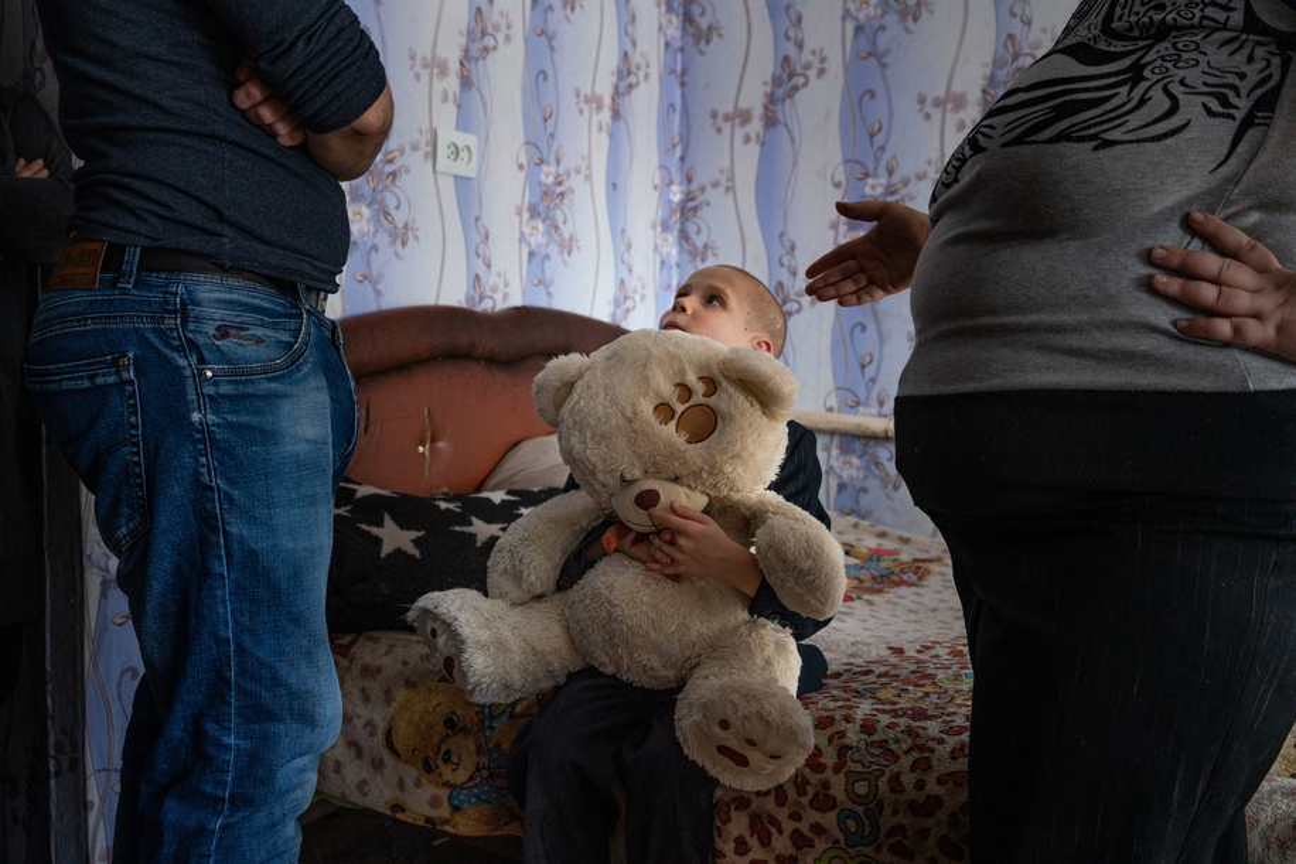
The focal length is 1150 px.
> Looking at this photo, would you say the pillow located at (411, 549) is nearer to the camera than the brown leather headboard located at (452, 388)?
yep
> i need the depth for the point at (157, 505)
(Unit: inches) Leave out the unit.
48
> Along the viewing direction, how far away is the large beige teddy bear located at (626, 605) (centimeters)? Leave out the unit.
139
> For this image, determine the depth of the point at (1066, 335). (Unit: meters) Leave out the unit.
1.03
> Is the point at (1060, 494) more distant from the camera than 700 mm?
yep
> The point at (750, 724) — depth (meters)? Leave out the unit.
1.26
